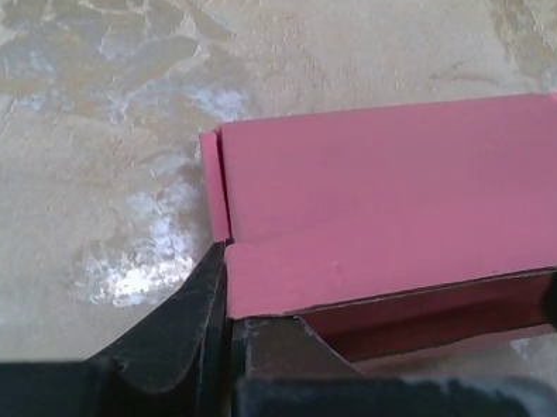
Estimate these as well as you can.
* **closer to viewer the point at (364, 197) vs the point at (61, 27):** the point at (364, 197)
* **estimated depth of the point at (206, 279):** 11.9 cm
* **the point at (83, 27) depth:** 20.7 cm
* **measured depth of the point at (123, 126):** 20.0 cm
* **depth to the point at (10, 328):** 17.3 cm
* **estimated depth of the point at (188, 217):** 19.6 cm
* **distance between the point at (61, 27) and the point at (188, 217):** 8.9 cm
* **spatial distance the point at (10, 328) to the point at (206, 279):** 9.1 cm
